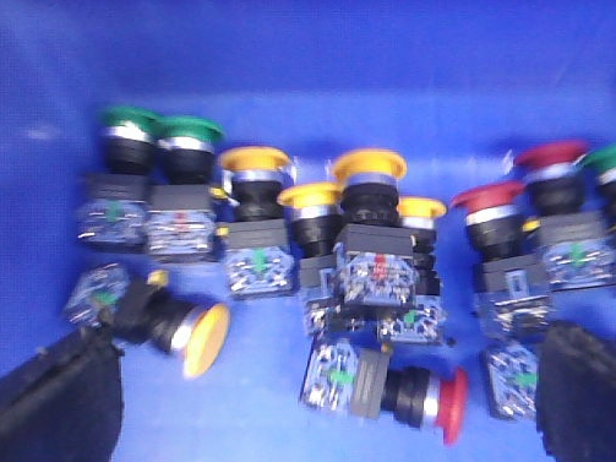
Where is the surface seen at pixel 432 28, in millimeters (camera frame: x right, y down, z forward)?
(61, -99, 292)

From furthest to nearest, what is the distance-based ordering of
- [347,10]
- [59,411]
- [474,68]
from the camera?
[474,68] > [347,10] > [59,411]

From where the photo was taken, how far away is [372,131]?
1.152 feet

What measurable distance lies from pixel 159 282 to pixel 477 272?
0.16 m

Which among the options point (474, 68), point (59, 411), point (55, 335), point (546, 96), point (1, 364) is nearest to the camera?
point (59, 411)

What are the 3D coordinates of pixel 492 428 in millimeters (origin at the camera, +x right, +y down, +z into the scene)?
(95, 101, 309)

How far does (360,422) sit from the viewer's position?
0.32 metres

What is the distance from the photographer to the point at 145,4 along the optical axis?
27.9cm

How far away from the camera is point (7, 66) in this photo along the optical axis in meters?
0.26

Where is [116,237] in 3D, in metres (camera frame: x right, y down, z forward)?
(-0.099, 0.003, 0.314)

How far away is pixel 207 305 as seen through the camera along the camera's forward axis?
30.9 centimetres

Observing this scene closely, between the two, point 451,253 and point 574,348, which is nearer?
point 574,348

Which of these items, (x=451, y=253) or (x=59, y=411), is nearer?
(x=59, y=411)

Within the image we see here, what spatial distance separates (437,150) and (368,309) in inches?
4.67

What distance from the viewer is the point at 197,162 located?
0.32 metres

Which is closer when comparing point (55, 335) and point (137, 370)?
point (55, 335)

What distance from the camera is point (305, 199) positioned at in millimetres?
310

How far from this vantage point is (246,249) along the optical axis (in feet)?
1.02

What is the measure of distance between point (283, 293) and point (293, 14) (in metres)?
0.14

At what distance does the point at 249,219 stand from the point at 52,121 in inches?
4.23

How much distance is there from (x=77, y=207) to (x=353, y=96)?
166 millimetres

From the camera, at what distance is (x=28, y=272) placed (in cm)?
27.9

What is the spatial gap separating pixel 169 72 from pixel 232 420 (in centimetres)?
19.2
